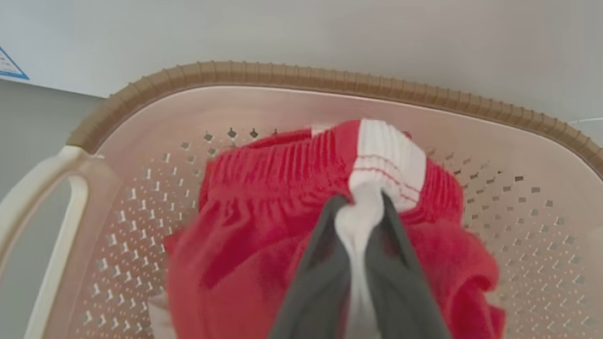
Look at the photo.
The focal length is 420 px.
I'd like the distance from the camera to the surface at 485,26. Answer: 177 millimeters
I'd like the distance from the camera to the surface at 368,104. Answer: 210 millimeters
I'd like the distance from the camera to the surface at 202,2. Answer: 195 millimeters
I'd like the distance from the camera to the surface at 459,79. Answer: 215 millimeters
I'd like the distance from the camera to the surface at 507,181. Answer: 242 millimeters
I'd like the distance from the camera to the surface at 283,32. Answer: 205 millimeters
